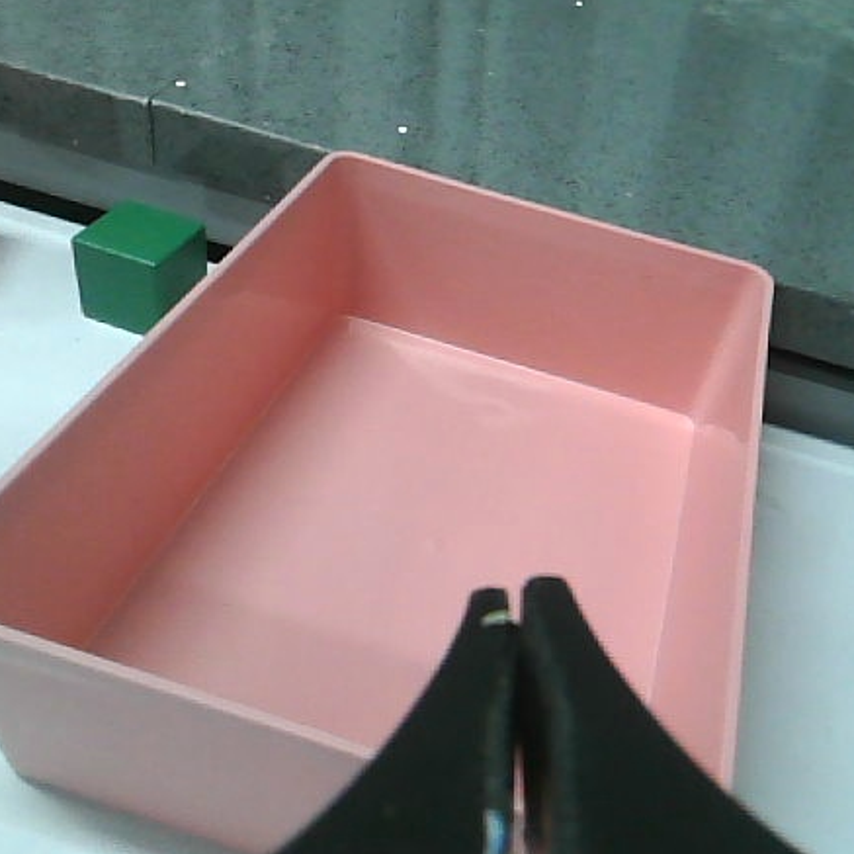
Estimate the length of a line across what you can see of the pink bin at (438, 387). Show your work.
Real size ≈ 24.8 cm
Edges: (3, 480), (747, 539)
Size in pixels = √((747 - 3)² + (539 - 480)²) = 746 px
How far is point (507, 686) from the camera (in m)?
0.088
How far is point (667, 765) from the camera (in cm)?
7.5
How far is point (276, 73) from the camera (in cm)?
58.5
